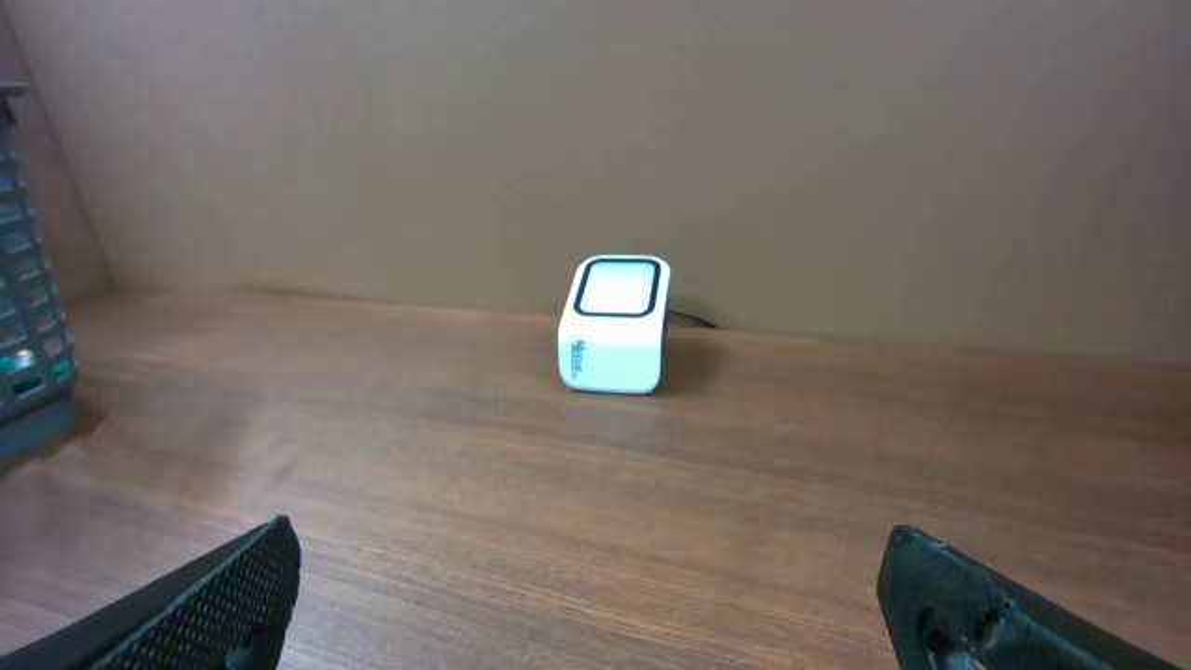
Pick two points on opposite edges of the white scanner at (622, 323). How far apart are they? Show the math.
Physical size: about 9.0 cm
Edges: (561, 319), (665, 327)
Size in pixels = sqrt((665 - 561)^2 + (327 - 319)^2) = 104 px
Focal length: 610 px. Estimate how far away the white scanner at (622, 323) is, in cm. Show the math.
Distance from the camera = focal length * physical size / size in pixels = 610 * 9.0 / 104 = 52.8 cm
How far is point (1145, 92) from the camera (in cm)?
44.9
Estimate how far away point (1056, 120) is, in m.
0.474
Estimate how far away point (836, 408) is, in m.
0.485
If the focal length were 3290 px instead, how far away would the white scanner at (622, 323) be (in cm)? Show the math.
Distance from the camera = focal length * physical size / size in pixels = 3290 * 9.0 / 104 = 284.7 cm
